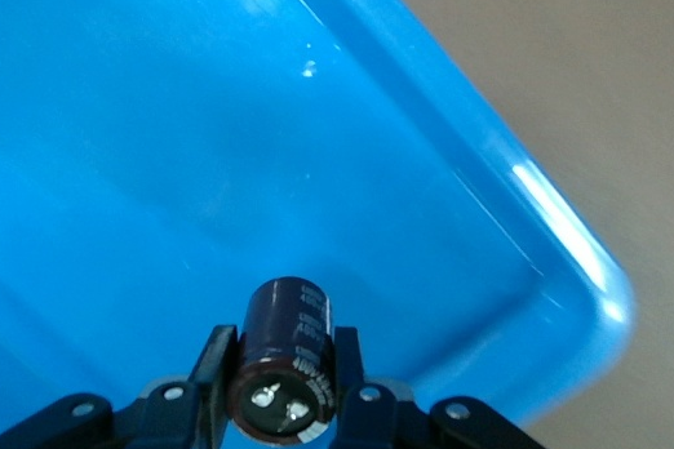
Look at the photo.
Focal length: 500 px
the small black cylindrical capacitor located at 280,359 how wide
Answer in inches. 1.0in, roughly.
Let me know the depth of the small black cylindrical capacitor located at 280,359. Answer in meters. Around 0.133m.
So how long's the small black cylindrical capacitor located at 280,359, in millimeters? close to 51mm
